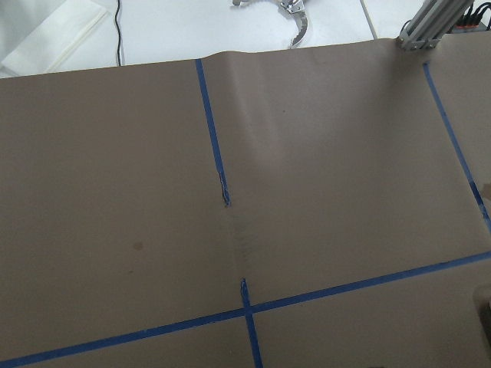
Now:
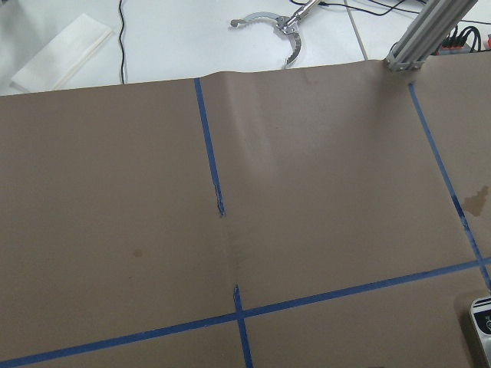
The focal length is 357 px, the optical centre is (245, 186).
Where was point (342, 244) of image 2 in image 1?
[355, 235]
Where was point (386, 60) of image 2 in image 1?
[399, 39]
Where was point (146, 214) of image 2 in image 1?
[146, 204]
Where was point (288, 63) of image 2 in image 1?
[294, 43]
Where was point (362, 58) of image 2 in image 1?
[372, 38]
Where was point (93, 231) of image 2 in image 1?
[90, 223]
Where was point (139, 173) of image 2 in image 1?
[138, 161]
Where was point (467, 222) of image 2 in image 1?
[486, 210]
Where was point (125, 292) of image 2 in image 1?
[125, 287]
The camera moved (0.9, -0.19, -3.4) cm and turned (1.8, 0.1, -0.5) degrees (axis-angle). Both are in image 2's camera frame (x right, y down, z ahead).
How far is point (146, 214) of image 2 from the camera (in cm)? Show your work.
In image 1: (146, 204)
Lens distortion: small
Corrected for the turn = (146, 204) rotated by (-1.8, -0.1, 0.5) degrees = (145, 214)
Parallax in x = 145 - 146 = -1 px, too small to triangulate
Depth ~ 53.8 cm
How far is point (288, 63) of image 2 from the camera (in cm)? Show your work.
In image 1: (294, 43)
Lens distortion: small
Corrected for the turn = (294, 43) rotated by (-1.8, -0.1, 0.5) degrees = (294, 56)
Parallax in y = 56 - 63 = -7 px, too small to triangulate
Depth ~ 78.5 cm
